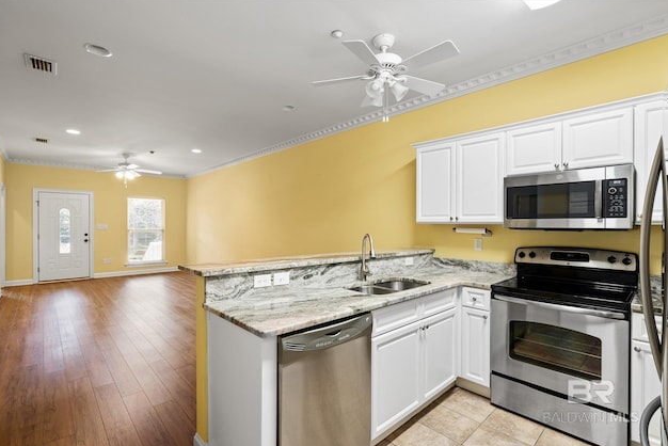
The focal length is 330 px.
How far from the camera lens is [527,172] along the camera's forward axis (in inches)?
102

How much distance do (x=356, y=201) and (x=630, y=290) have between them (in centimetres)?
285

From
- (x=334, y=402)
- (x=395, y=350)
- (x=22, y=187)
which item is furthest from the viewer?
(x=22, y=187)

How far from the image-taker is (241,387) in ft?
5.30

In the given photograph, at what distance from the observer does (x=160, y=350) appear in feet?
11.4

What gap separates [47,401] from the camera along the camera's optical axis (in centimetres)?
250

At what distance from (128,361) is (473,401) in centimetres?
315

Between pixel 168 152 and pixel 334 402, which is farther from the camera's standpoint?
pixel 168 152

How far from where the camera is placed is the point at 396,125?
393 centimetres

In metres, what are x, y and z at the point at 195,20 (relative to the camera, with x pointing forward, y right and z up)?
(2.33, -0.98, 1.43)

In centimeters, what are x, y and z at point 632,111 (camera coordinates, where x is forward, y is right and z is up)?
(214, 193, 72)

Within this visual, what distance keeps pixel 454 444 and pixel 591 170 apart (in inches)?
79.6

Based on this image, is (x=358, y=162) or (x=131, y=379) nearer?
(x=131, y=379)

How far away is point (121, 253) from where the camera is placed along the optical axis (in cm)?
828

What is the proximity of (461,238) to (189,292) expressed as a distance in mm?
5207

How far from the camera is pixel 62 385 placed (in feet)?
9.00

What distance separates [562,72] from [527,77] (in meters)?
0.26

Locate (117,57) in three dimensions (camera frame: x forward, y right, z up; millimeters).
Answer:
(2808, -1847, 1418)

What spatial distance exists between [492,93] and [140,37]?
3.08 meters

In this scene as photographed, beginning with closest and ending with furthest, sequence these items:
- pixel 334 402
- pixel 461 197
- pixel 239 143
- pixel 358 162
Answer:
pixel 334 402 → pixel 461 197 → pixel 358 162 → pixel 239 143

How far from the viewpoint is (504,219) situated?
2676 mm

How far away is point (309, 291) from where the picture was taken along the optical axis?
87.8 inches

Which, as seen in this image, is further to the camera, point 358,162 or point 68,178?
point 68,178
